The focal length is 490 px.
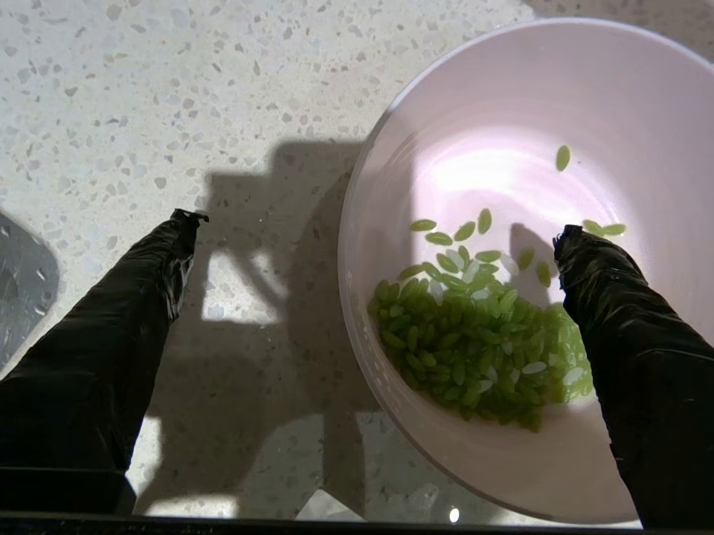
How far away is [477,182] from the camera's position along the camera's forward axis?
16.0cm

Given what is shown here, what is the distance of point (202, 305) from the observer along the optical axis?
0.498 feet

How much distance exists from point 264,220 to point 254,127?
0.032 metres

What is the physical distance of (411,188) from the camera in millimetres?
154

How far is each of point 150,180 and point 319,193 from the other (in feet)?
0.179

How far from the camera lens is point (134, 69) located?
0.154m

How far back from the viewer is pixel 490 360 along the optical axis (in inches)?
6.08

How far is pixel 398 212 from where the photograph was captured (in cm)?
15.2

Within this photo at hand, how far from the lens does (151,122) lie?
0.505ft

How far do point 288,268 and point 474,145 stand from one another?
0.071 metres

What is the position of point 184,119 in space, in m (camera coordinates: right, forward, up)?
(-0.057, 0.156, 0.049)

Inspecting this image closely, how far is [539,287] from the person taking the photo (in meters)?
0.164

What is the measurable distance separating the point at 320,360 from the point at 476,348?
0.050m

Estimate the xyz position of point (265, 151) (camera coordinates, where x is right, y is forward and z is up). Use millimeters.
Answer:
(-30, 161, 39)
